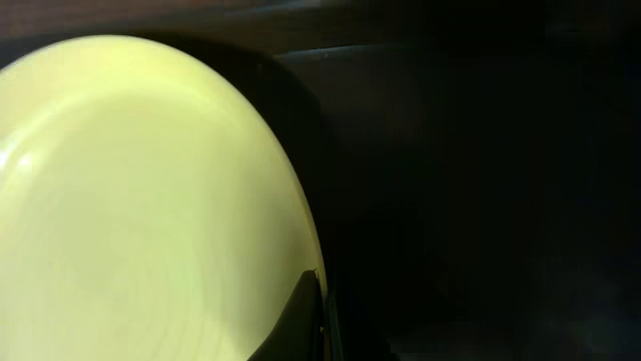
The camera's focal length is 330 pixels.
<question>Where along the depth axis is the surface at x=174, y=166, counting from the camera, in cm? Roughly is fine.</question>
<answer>around 13cm</answer>
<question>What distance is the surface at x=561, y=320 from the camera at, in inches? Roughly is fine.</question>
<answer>around 4in</answer>
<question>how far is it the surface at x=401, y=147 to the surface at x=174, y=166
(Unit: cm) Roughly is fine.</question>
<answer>around 9cm</answer>
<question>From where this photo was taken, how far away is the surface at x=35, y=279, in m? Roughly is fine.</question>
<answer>around 0.14m</answer>
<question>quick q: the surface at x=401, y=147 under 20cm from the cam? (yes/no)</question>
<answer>yes</answer>
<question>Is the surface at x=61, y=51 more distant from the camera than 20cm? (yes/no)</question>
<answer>no</answer>
